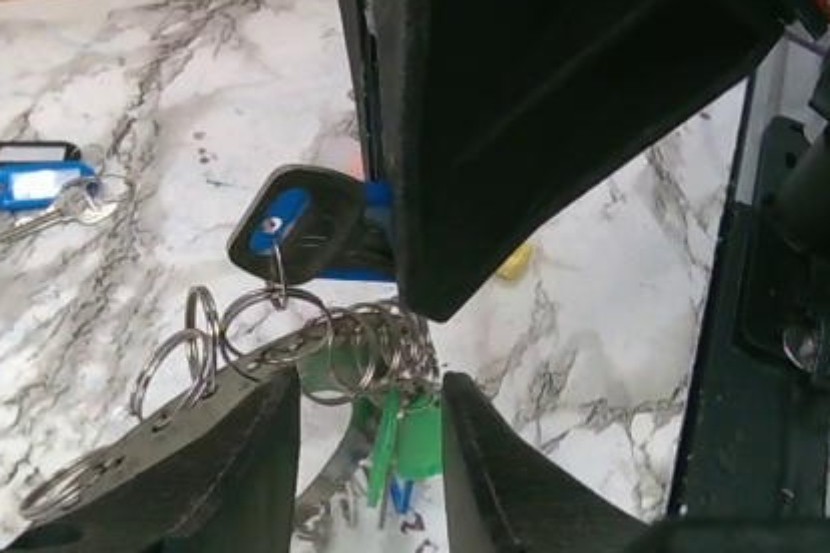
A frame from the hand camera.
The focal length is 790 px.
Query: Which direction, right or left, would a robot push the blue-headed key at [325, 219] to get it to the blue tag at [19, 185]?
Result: Left
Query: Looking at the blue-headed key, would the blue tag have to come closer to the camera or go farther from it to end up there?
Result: Closer
